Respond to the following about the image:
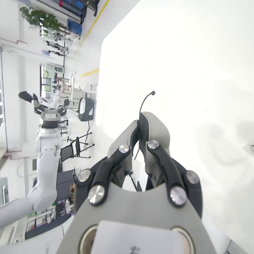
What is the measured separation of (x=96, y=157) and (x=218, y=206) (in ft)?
9.703

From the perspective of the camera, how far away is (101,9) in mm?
2471

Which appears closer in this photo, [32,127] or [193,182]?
[193,182]

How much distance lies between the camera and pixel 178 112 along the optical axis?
10.15 inches

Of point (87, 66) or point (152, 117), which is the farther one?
point (87, 66)

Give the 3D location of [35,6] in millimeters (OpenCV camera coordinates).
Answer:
(-2801, -3728, 3312)

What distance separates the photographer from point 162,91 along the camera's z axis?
0.296 m

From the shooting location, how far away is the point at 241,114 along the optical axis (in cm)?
15.9

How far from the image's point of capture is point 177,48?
0.250 meters

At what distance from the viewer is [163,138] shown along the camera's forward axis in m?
0.098

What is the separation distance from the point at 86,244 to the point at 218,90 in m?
0.263

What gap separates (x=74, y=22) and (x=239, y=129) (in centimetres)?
546.6

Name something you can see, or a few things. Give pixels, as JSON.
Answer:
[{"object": "zip tie", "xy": [143, 102]}]

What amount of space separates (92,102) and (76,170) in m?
3.128

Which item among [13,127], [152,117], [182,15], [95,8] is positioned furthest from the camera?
[13,127]

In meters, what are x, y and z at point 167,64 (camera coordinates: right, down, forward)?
(0.116, -0.179, 0.278)

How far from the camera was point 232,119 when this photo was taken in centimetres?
17.0

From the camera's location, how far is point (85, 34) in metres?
3.634
